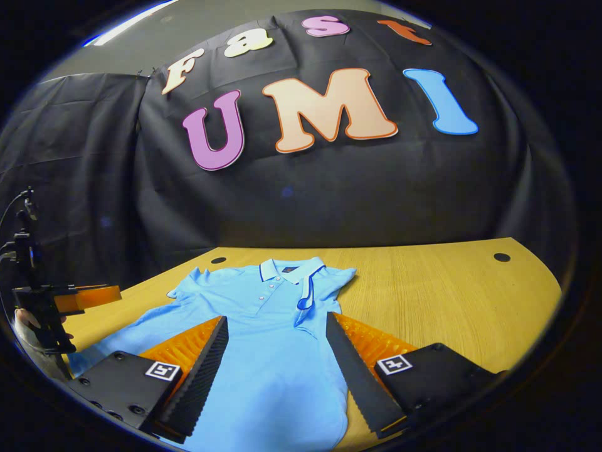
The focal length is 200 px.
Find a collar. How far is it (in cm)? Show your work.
Location: (310, 265)
Edge pixels: (260, 272), (317, 270)
Size in pixels = √((317 − 260)² + (272 − 270)²) = 57 px
Real size ≈ 14.3 cm
Distance = focal length × real size / size in pixels = 200 × 14.3 / 57 = 50.2 cm
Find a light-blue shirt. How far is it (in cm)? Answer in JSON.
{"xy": [285, 368], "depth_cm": 19.6}
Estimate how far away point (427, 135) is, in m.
0.372
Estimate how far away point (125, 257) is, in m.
0.740
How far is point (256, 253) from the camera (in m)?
0.671
